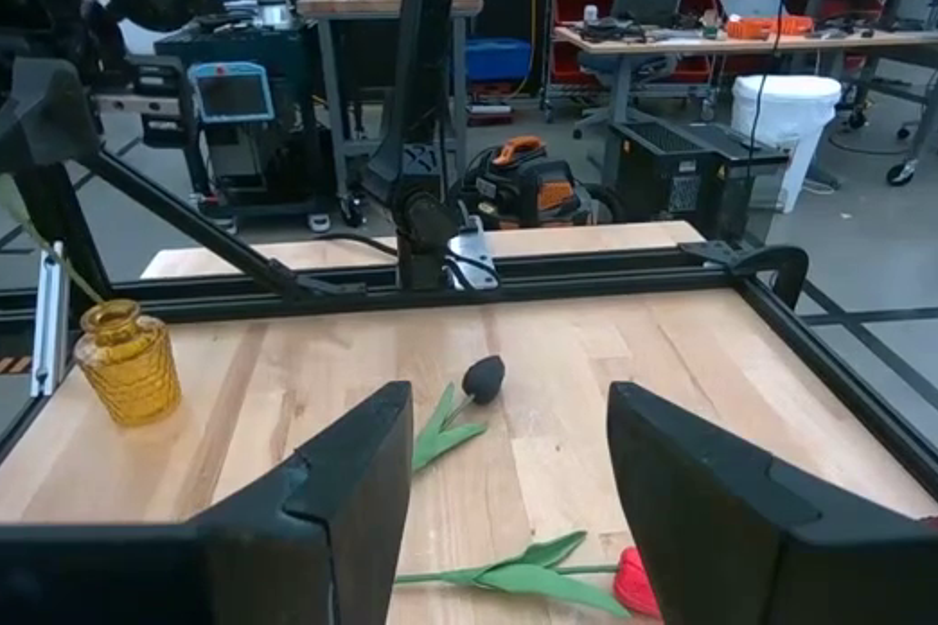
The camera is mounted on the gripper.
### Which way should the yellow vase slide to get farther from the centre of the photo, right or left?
Left

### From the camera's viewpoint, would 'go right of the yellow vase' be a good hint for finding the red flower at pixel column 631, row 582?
Yes

